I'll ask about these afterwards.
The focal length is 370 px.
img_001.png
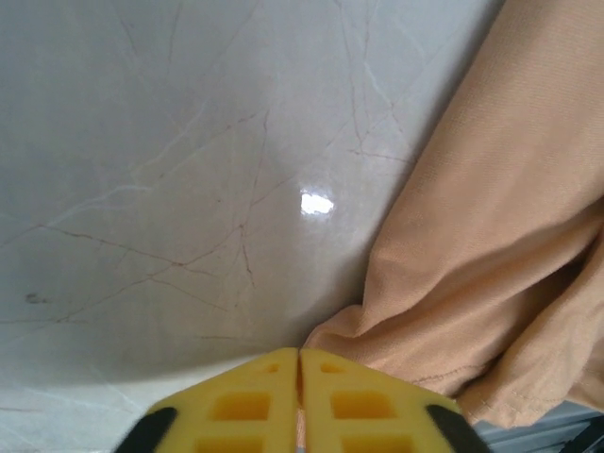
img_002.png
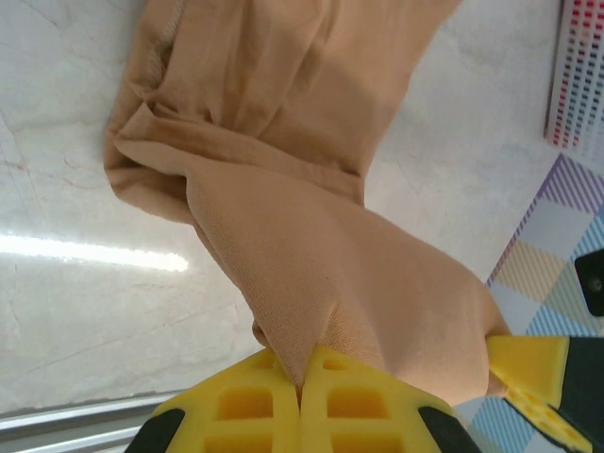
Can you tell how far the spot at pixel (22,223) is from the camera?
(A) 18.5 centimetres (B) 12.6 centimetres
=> A
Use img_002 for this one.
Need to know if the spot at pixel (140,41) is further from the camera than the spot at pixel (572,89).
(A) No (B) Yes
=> A
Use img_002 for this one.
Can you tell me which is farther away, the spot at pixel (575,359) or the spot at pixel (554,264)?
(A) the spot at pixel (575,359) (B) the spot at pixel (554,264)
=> B
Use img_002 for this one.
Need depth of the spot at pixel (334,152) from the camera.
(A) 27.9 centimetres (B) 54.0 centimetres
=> A
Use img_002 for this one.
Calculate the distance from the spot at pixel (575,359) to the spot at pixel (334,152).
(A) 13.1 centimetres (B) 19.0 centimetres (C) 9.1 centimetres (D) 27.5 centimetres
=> B
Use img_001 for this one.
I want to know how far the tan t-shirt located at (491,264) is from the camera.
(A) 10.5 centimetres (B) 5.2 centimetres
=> A
